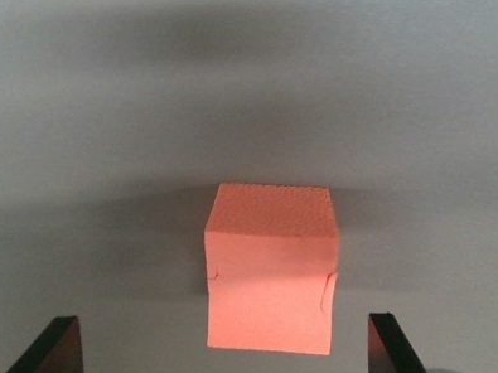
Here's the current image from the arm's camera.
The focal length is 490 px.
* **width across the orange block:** 61 mm.
